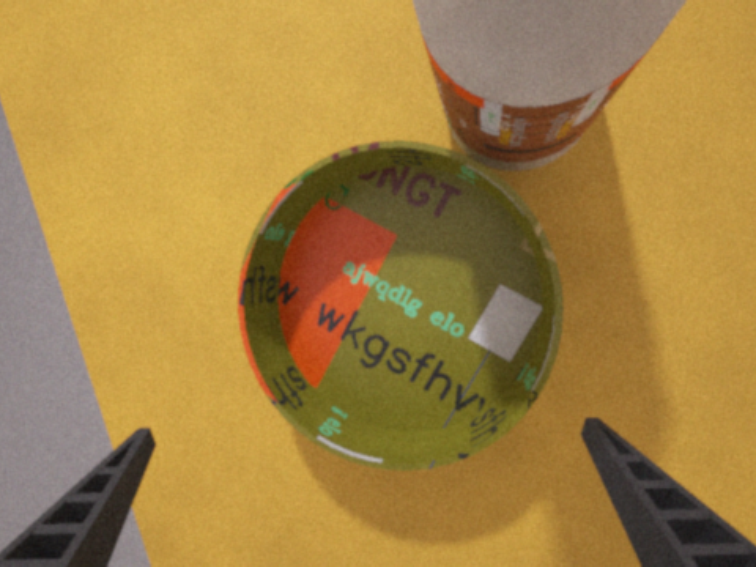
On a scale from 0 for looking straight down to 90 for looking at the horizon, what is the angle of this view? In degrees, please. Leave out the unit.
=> 14
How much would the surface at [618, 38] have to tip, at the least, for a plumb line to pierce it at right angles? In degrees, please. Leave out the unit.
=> 62
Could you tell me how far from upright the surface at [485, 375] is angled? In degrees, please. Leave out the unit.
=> 90
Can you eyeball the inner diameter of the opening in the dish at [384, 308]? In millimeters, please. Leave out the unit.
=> 101
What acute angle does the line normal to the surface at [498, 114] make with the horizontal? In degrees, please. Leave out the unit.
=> 0
